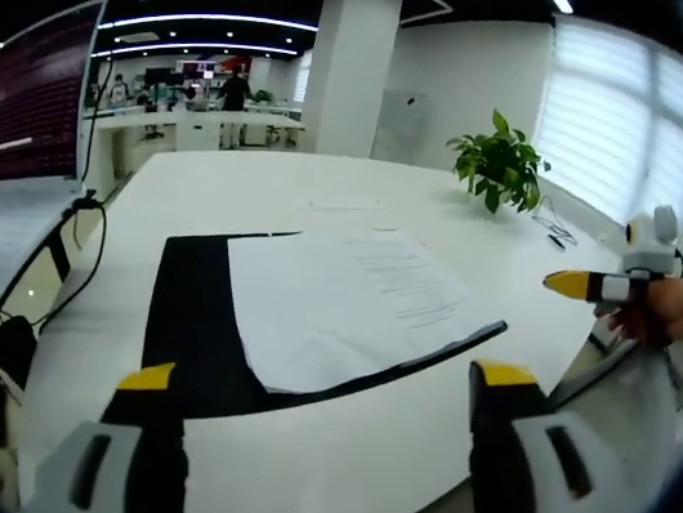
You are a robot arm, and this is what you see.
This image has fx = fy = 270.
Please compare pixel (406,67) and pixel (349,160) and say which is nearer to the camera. Pixel (349,160)
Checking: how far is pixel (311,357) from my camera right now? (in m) 0.3 metres
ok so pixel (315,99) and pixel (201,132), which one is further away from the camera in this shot Pixel (315,99)
